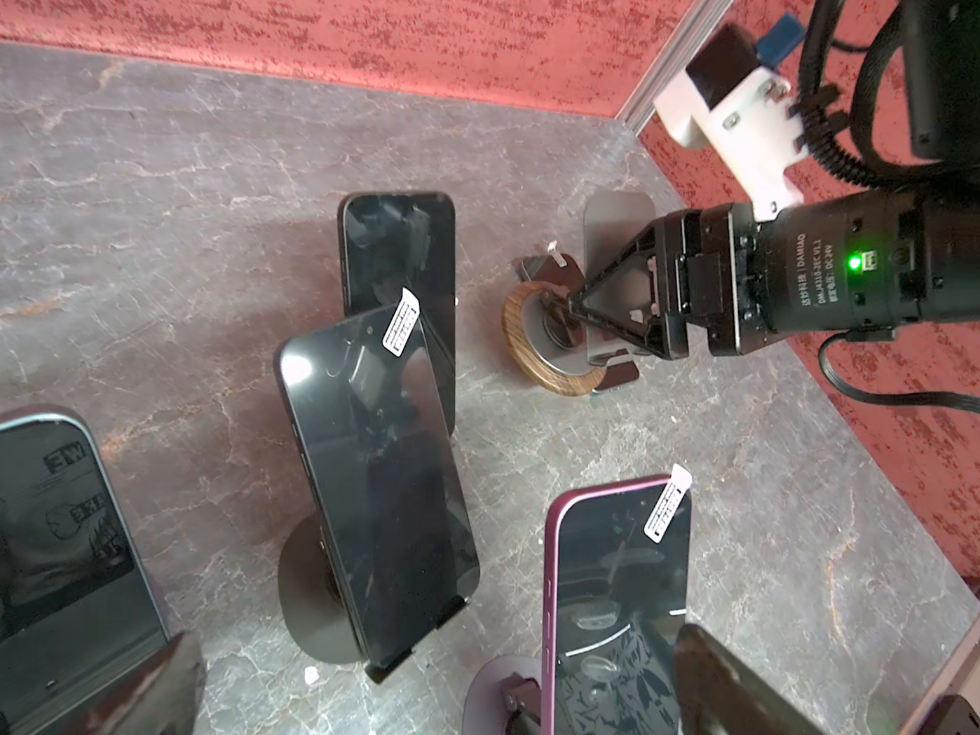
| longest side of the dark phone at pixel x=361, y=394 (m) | 0.143 |
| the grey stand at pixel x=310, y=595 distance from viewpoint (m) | 0.267 |
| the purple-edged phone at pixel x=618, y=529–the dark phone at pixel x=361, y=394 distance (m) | 0.117 |
